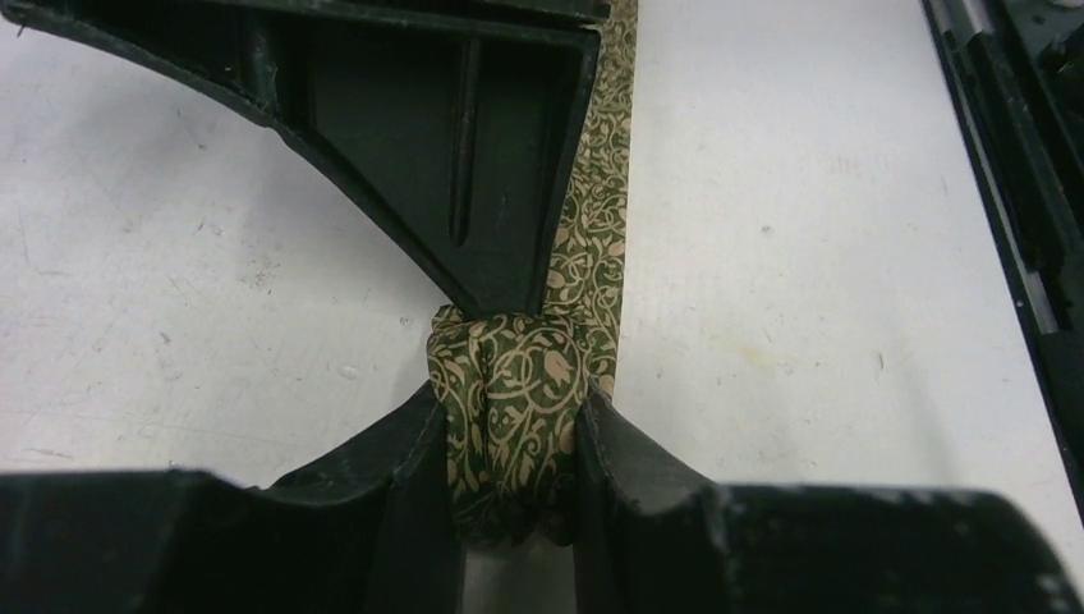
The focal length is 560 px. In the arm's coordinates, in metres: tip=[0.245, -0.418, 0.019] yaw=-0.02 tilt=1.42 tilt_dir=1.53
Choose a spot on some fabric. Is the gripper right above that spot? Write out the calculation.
Fabric: pixel (513, 363)
Going straight down, the gripper lands at: (520, 376)
Error right in the image ~ -0.004 m
Error up in the image ~ -0.008 m, ignoring height (the point only appears above the landing spot because of the viewpoint)
Image right, in the arm's axes = (cos(yaw), sin(yaw)) = (cos(-0.02), sin(-0.02)) = (1.000, -0.020)
Image up, in the arm's axes = (-sin(yaw), cos(yaw)) = (0.020, 1.000)
Move = error right * image right + error up * image up = -0.004 * (1.000, -0.020) + (-0.008) * (0.020, 1.000) = (-0.004, -0.008) m
Goal = tip + move = (0.245, -0.418) + (-0.004, -0.008) = (0.241, -0.426) m
Length of the move = sqrt((-0.004)**2 + (-0.008)**2) = 0.009 m
Lined up (within 0.02 m)? 0.009 < 0.02, so yes
